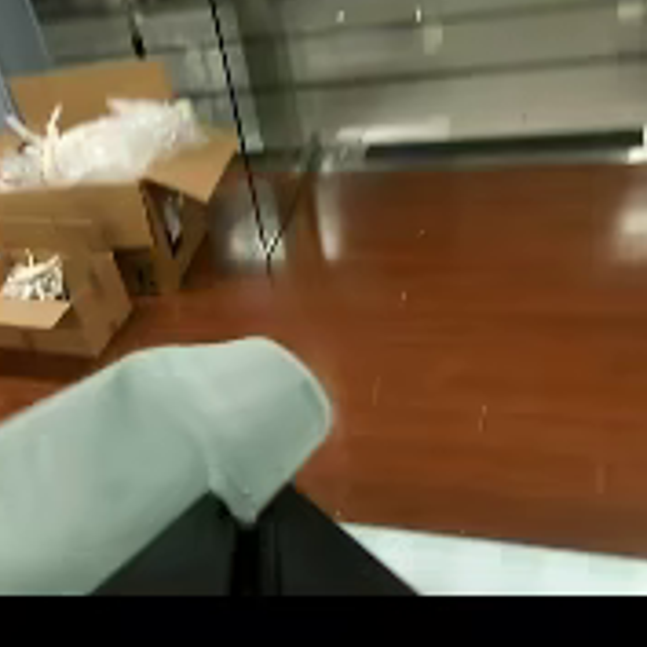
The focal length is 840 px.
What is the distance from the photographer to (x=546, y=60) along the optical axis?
2428mm

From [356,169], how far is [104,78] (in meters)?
0.782

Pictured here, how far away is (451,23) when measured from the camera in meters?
2.423

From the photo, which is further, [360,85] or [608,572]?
[360,85]

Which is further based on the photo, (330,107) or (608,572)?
(330,107)

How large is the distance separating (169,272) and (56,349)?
371 millimetres

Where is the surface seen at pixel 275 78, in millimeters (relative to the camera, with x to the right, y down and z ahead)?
(-147, -754, 2587)

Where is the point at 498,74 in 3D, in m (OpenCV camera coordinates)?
(0.499, -0.714, 2.480)

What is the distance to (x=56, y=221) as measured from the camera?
2.089 meters

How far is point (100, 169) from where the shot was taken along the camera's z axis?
6.710ft

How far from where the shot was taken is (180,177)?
6.955ft

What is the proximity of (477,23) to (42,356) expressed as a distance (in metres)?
1.499

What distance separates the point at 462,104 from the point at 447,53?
0.161 meters

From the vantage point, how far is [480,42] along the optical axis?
2.435 m

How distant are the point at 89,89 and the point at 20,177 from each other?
39.9 cm

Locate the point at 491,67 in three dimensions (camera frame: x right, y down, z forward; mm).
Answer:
(477, -732, 2471)

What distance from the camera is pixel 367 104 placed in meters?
2.601

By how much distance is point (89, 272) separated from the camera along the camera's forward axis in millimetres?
1985

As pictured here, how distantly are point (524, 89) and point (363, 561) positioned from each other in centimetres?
251.6

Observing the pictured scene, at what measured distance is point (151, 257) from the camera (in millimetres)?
2120

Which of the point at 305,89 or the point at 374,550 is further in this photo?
the point at 305,89
